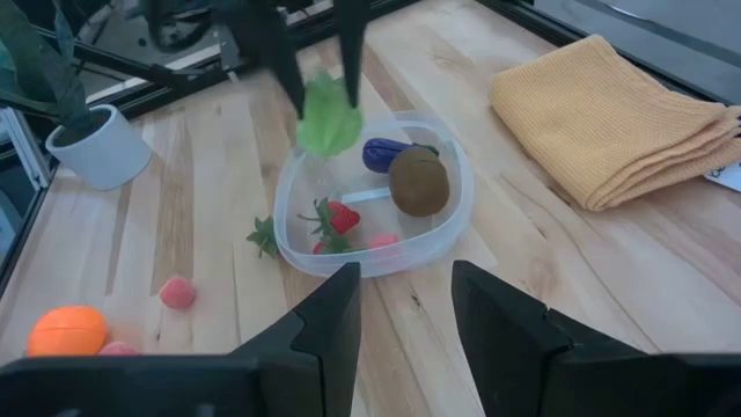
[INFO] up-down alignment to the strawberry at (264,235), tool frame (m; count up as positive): -0.09
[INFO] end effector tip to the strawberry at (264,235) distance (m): 0.27
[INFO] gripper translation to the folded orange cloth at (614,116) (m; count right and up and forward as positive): [0.21, 0.02, 0.25]
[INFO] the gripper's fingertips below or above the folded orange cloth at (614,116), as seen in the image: below
